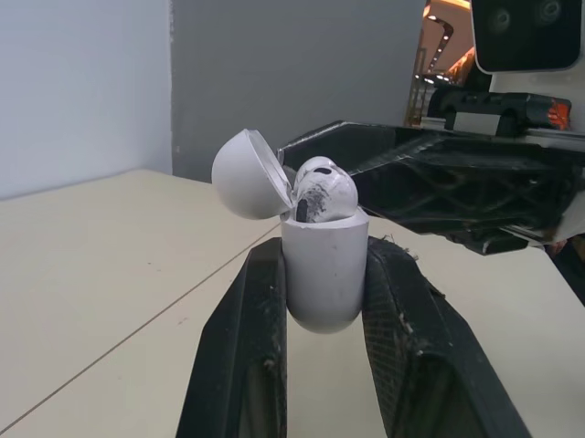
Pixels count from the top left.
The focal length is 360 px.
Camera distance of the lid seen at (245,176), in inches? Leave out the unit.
3.0
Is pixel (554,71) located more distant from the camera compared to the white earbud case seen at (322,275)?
yep
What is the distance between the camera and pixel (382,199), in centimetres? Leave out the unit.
9.3
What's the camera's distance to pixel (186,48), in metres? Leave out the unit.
0.759
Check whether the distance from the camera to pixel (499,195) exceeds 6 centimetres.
yep
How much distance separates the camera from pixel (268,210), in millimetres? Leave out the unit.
81
